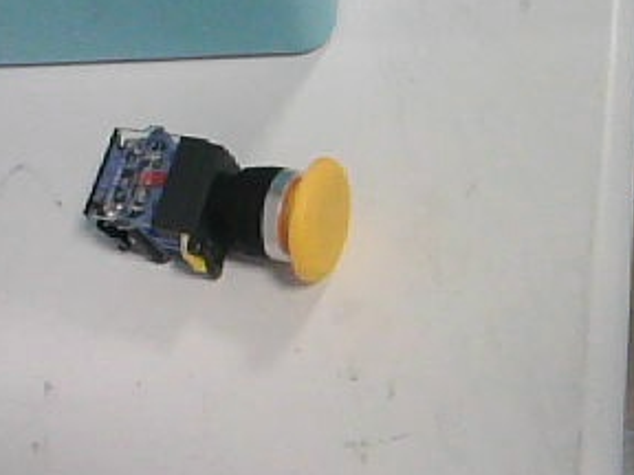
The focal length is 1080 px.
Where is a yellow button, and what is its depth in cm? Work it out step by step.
Position in the image: (322, 199)
Endpoints: (317, 161), (317, 280)
Apparent size = 280 - 161 = 119 px
Real size ~ 3.7 cm
Depth = focal length * real size / apparent size = 1080 * 3.7 / 119 = 33.6 cm
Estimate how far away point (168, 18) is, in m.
0.36
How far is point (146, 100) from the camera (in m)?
0.39
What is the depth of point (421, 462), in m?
0.33
